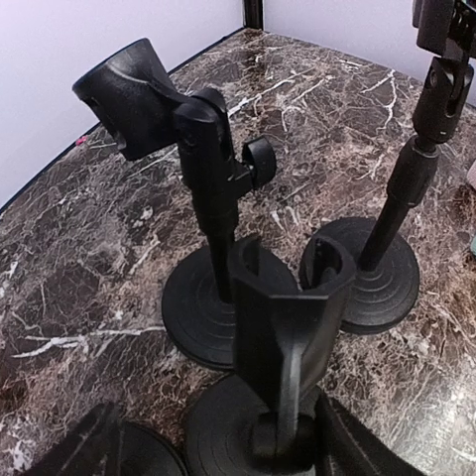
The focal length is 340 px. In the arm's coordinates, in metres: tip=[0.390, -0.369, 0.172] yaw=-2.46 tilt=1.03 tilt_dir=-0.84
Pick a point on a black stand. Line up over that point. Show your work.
Black stand: at (460, 30)
Going straight down, the gripper lands at: (234, 435)
Offset right in the image ≈ 0.098 m
Offset up in the image ≈ 0.101 m
Image right, in the arm's axes = (cos(yaw), sin(yaw)) = (cos(-2.46), sin(-2.46)) = (-0.777, -0.630)
Image up, in the arm's axes = (-sin(yaw), cos(yaw)) = (0.630, -0.777)
Move = offset right · image right + offset up · image up = 0.098 · (-0.777, -0.630) + 0.101 · (0.630, -0.777) = (-0.013, -0.140) m
Goal = tip + move = (0.390, -0.369) + (-0.013, -0.140) = (0.377, -0.509) m
Distance to move = √((-0.013)² + (-0.140)²) = 0.141 m
Lined up already (within 0.02 m)? 0.141 ≥ 0.02, so no
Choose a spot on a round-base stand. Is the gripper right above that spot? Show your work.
Round-base stand: at (386, 292)
Going straight down, the gripper lands at: (234, 435)
Offset right in the image ≈ 0.126 m
Offset up in the image ≈ 0.098 m
Image right, in the arm's axes = (cos(yaw), sin(yaw)) = (cos(-2.46), sin(-2.46)) = (-0.777, -0.630)
Image up, in the arm's axes = (-sin(yaw), cos(yaw)) = (0.630, -0.777)
Move = offset right · image right + offset up · image up = 0.126 · (-0.777, -0.630) + 0.098 · (0.630, -0.777) = (-0.036, -0.156) m
Goal = tip + move = (0.390, -0.369) + (-0.036, -0.156) = (0.354, -0.525) m
Distance to move = √((-0.036)² + (-0.156)²) = 0.160 m
Lined up (within 0.02 m)? 0.160 ≥ 0.02, so no
